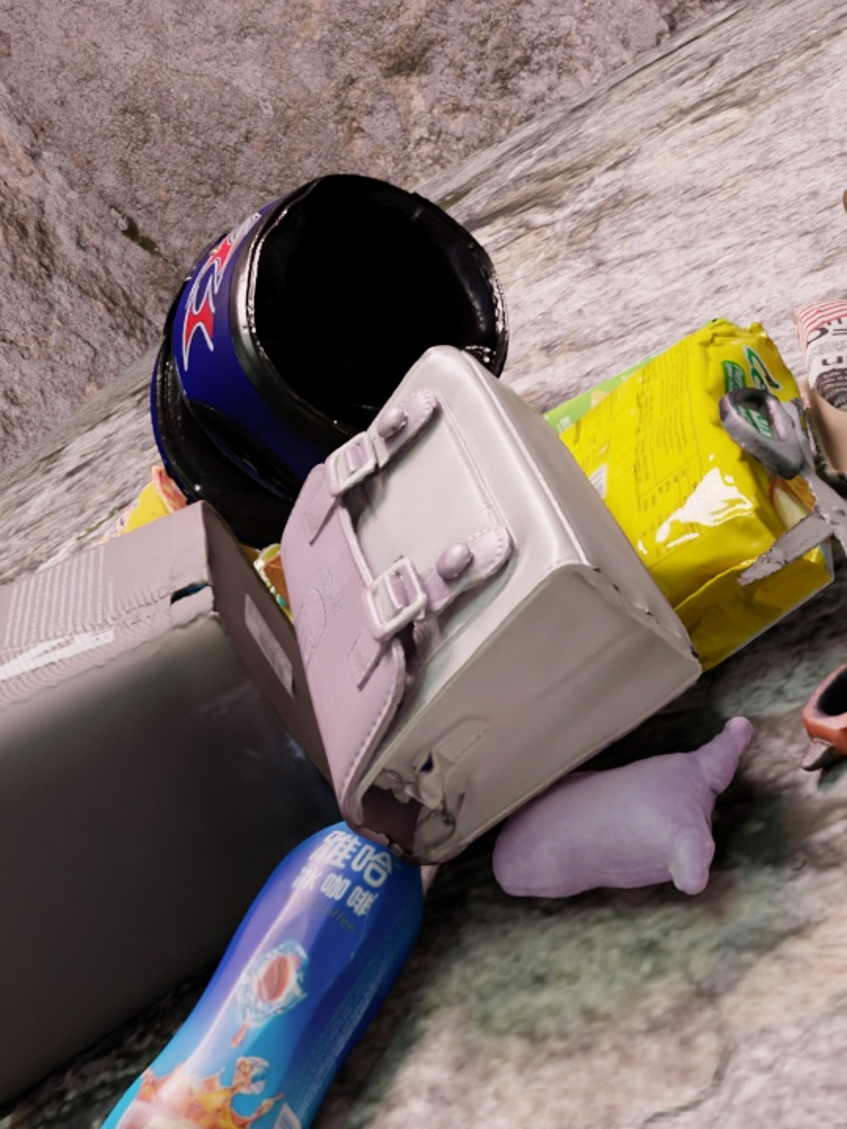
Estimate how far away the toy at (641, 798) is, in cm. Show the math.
Edges: (492, 858), (736, 772)
Real size ≈ 9.8 cm
Size in pixels = √((736 − 492)² + (858 − 772)²) = 259 px
Focal length ≈ 1440 px
Depth = focal length × real size / size in pixels = 1440 × 9.8 / 259 = 54.5 cm
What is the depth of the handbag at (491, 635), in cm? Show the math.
Edges: (327, 458), (557, 783)
Real size ≈ 16.7 cm
Size in pixels = √((557 − 327)² + (783 − 458)²) = 398 px
Depth = focal length × real size / size in pixels = 1440 × 16.7 / 398 = 60.4 cm
